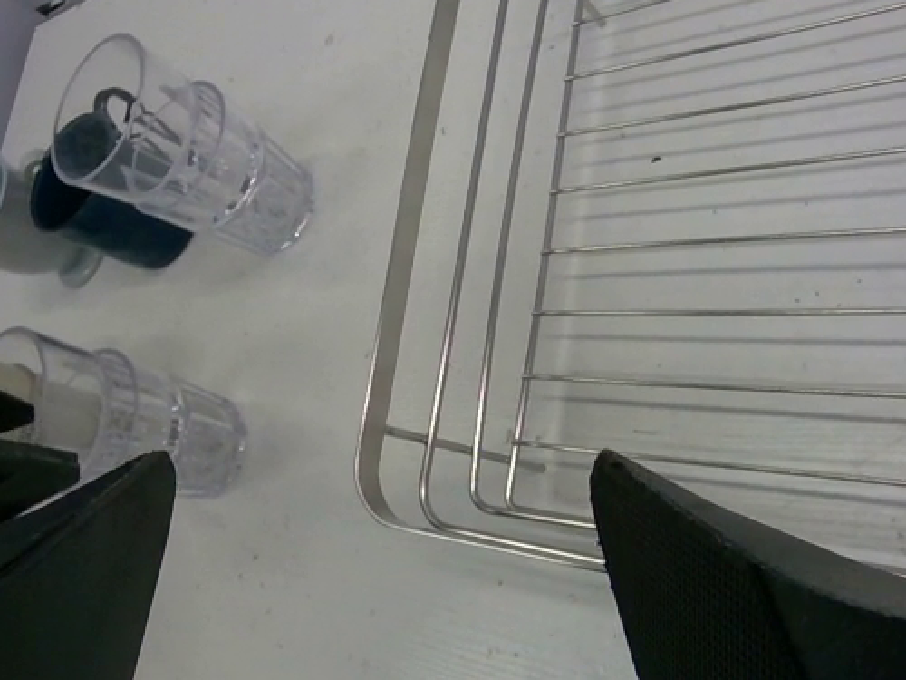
Question: Turn this picture through a half turn: is the navy mug then on the left or right of it?
Answer: right

Question: Counting everything to the gripper's right as seen by the camera, is the navy mug one of the things counted?
Answer: no

Question: To open up the sideways distance to the cup, should the arm shift right or left as seen by the wrist camera?
Answer: right

Question: In a left-to-right scan of the image, is the cup met before or after the midpoint?
Answer: before

